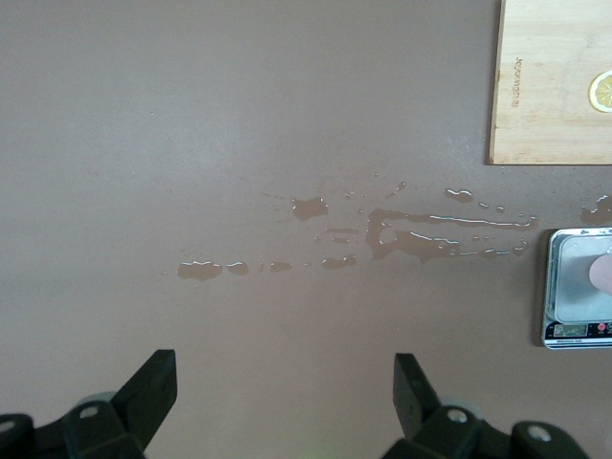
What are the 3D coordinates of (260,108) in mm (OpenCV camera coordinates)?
(-74, -192, 567)

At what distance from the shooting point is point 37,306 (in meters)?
0.623

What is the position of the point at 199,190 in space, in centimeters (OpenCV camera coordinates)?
(-17.4, -6.8, 58.9)

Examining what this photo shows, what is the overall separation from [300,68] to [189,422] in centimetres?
63.0

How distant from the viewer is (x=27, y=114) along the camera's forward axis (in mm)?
568

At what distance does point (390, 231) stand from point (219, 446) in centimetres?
49.3

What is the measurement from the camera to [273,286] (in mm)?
617

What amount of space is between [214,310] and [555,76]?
25.35 inches

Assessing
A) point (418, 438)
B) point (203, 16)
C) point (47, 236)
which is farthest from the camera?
point (47, 236)

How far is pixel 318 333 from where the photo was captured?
63.1cm

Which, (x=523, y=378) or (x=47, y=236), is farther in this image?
(x=523, y=378)

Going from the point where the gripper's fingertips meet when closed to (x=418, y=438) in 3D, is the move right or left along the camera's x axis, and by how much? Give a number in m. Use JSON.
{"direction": "right", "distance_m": 0.038}

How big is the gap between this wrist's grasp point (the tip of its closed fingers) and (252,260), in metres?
0.453

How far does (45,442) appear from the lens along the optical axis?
99 mm

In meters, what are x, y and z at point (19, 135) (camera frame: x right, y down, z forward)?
(-0.451, -0.153, 0.573)

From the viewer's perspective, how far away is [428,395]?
117 mm

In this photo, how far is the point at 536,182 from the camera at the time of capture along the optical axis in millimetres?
585

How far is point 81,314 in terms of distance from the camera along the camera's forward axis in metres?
0.626

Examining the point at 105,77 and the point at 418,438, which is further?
the point at 105,77

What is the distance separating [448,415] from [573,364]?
70.2cm

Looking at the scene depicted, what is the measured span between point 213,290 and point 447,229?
39.6cm

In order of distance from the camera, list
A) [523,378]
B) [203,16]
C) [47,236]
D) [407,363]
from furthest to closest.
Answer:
[523,378]
[47,236]
[203,16]
[407,363]

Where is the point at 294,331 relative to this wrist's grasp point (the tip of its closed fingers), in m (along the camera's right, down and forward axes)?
(-0.015, 0.104, 0.466)

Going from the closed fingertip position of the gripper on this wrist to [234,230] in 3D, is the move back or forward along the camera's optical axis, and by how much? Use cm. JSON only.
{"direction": "forward", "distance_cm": 43.6}

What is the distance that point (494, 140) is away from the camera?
56.6 centimetres

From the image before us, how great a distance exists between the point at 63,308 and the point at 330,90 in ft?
1.868

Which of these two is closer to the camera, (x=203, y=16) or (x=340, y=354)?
(x=203, y=16)
